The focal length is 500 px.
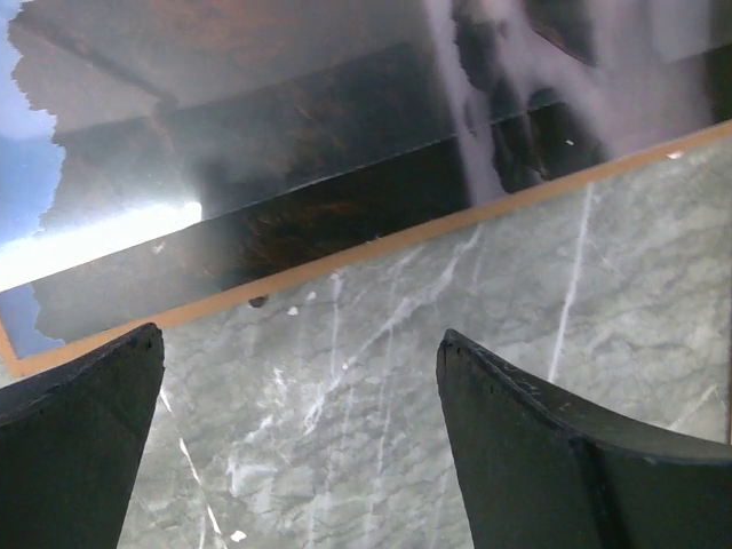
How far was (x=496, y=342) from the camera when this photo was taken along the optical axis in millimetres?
235

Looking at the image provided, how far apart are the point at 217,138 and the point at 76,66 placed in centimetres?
5.9

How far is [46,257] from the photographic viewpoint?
19.2 cm

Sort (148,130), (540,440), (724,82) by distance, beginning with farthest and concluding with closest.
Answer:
(724,82) > (148,130) > (540,440)

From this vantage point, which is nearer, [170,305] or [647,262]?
[170,305]

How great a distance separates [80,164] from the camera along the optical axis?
0.186 metres

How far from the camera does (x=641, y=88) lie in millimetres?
212

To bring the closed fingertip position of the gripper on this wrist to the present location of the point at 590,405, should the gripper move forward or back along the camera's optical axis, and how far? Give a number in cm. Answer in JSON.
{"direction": "back", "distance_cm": 5.5}

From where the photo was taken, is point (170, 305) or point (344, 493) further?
point (344, 493)

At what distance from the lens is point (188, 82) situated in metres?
0.185

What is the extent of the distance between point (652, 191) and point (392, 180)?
11.7cm

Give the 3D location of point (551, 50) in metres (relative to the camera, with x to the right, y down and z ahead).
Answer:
(0.073, -0.089, 0.203)

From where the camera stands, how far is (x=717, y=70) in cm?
21.5

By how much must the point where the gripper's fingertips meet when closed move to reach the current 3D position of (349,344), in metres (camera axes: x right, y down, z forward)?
(0.012, 0.014, 0.077)

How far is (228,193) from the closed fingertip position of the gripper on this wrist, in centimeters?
8.0

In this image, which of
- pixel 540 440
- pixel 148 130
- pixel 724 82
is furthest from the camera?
pixel 724 82

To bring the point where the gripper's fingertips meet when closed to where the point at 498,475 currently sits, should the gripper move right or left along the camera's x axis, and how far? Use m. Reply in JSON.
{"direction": "right", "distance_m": 0.046}

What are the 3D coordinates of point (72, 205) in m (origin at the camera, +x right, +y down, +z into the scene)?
(-0.119, -0.028, 0.189)

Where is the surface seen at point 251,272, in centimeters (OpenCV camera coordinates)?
(-4.9, -0.1, 20.5)

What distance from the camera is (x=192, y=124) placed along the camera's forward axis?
189 millimetres

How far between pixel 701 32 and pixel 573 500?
8.51 inches

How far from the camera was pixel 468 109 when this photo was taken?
203mm

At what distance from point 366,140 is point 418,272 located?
0.203ft

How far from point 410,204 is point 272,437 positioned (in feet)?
0.412

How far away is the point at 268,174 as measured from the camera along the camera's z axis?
0.198 meters

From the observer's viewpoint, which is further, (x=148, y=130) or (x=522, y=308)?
(x=522, y=308)
